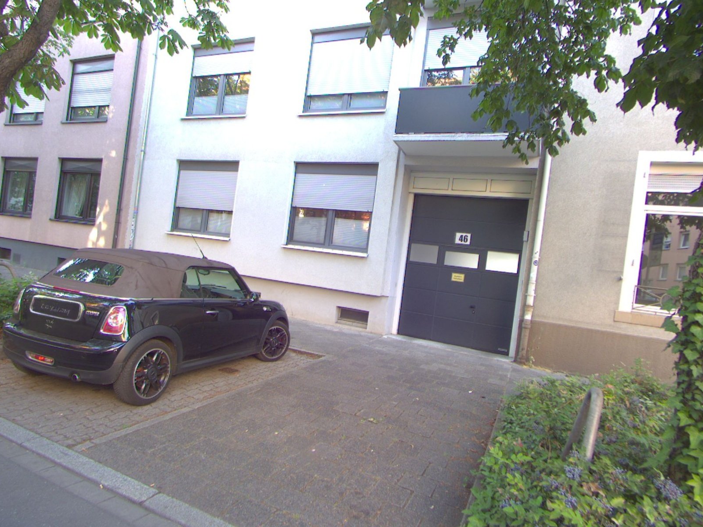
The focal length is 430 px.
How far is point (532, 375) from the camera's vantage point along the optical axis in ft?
23.9

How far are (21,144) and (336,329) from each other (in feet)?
43.1

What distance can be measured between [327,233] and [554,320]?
4.90 meters

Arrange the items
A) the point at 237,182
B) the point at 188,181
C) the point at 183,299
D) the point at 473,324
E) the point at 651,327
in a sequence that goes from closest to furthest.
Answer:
the point at 183,299 < the point at 651,327 < the point at 473,324 < the point at 237,182 < the point at 188,181

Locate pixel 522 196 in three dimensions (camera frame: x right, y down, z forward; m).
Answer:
(3.36, -1.25, 8.64)

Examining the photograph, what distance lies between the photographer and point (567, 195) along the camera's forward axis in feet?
25.8

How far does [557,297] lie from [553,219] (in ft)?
4.45

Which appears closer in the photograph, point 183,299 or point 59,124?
point 183,299

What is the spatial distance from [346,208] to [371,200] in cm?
59

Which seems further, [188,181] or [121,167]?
[121,167]

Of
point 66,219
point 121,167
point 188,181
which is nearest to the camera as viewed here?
point 188,181

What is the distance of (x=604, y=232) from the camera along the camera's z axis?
7591 mm

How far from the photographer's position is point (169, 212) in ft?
38.1

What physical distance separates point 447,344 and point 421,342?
0.59 m

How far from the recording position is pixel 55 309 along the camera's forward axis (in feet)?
13.2

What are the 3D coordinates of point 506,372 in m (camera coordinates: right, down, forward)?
(2.59, 1.75, 7.24)

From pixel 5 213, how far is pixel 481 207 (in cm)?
1603

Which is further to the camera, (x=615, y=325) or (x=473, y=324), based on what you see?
(x=473, y=324)

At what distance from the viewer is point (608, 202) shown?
761 centimetres

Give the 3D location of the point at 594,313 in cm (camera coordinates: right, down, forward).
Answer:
(422, 85, 759)

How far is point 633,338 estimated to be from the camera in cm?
727

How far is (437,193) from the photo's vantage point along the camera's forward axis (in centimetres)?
932

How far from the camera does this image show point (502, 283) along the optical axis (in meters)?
8.80
